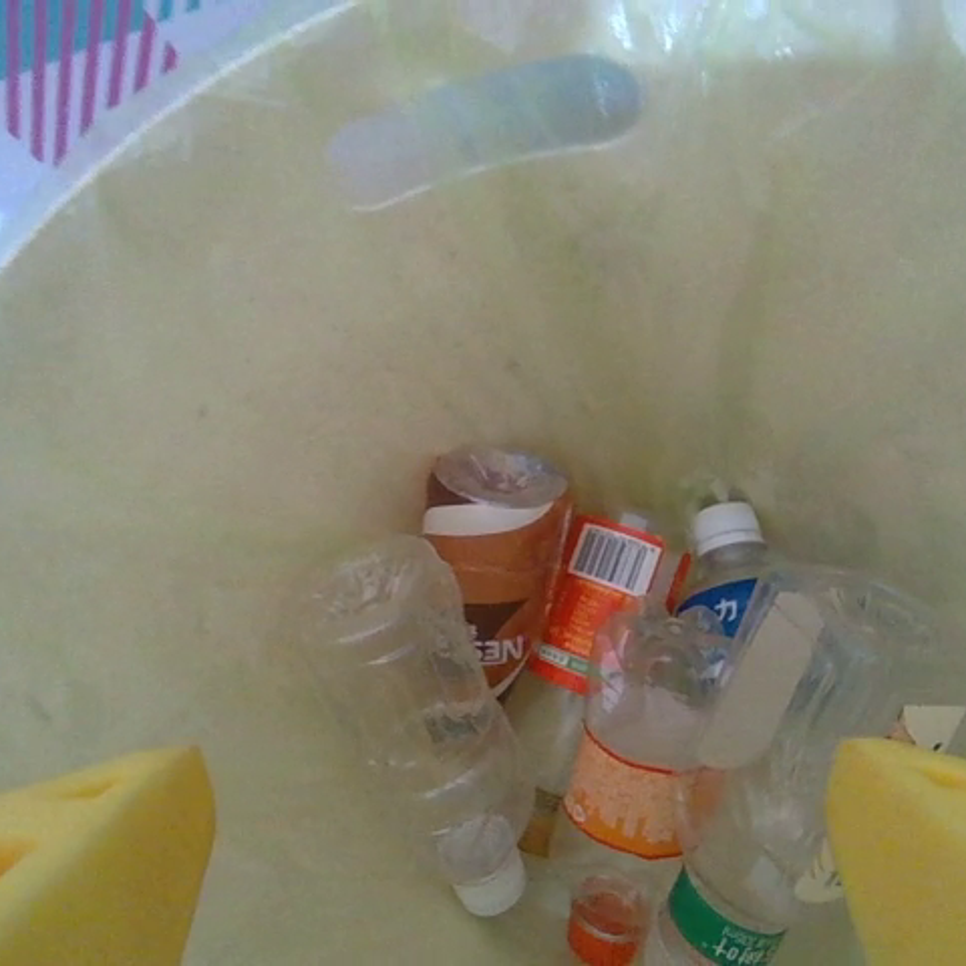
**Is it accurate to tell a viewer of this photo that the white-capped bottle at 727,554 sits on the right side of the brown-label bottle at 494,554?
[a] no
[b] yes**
b

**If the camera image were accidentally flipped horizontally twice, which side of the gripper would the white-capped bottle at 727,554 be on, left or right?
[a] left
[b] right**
b

